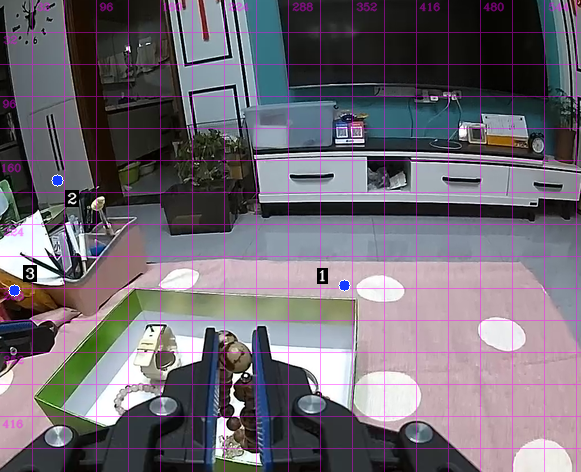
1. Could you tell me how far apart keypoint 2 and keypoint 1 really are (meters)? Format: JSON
{"answer_m": 2.92}
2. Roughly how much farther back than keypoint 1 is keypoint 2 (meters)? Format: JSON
{"answer_m": 1.98}
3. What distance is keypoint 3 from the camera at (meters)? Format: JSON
{"answer_m": 0.40}
